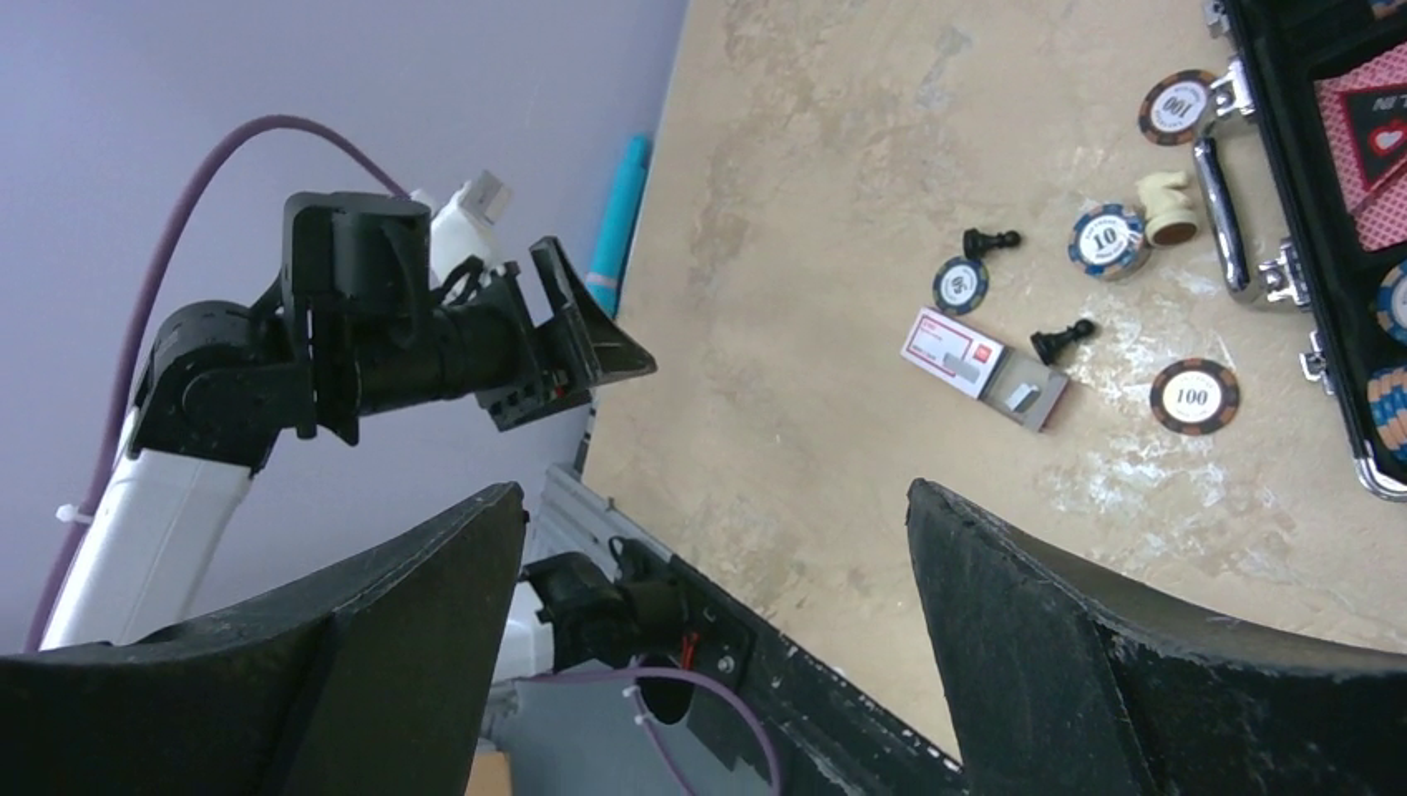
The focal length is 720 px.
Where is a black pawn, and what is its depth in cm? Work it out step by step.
Location: (1047, 344)
Edge pixels: (1037, 353), (1084, 318)
Apparent size = √((1084 − 1037)² + (353 − 318)²) = 59 px
Actual size ≈ 3.1 cm
Depth = focal length × actual size ÷ apparent size = 720 × 3.1 ÷ 59 = 37.8 cm
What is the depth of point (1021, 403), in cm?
42.5
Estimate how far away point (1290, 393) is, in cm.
33.7
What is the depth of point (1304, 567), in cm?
32.7
